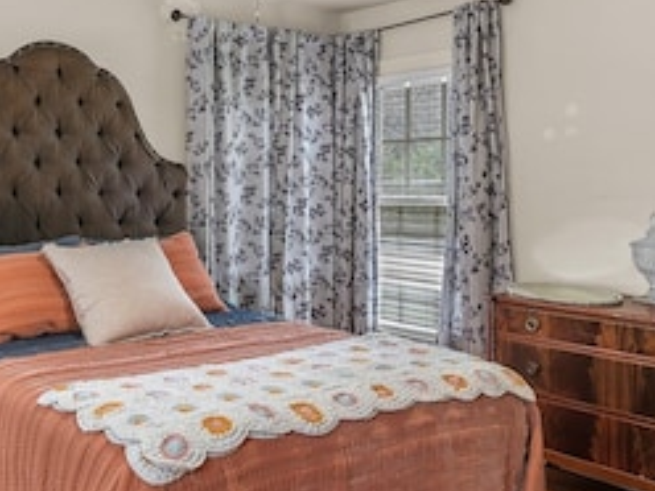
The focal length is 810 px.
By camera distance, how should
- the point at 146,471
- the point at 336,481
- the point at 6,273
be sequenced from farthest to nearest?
the point at 6,273, the point at 336,481, the point at 146,471

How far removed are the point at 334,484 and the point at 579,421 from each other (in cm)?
175

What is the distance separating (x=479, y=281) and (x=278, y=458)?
96.0 inches

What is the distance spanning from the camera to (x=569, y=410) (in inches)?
141

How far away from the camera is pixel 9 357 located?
104 inches

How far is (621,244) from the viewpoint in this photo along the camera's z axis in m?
3.90

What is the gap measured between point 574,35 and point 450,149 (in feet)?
2.69

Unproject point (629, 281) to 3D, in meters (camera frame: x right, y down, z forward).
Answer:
(1.27, 0.14, 3.89)

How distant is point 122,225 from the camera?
391 cm

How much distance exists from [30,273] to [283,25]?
2355 millimetres

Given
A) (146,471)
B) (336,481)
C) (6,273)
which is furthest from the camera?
(6,273)

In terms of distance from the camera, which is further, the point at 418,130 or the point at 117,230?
the point at 418,130

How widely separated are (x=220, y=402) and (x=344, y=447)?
1.09ft

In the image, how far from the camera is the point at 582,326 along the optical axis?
3.53 metres

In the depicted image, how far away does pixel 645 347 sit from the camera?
3.37 m

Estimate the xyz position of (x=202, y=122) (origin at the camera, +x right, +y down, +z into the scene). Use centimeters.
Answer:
(-67, -65, 421)

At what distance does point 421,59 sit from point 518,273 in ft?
4.15

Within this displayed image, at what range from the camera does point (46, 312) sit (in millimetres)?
2978

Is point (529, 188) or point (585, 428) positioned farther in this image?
point (529, 188)

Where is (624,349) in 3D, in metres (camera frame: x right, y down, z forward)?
(1.09, 0.38, 3.42)

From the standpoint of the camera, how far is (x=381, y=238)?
495cm

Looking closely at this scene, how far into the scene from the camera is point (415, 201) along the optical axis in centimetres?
477
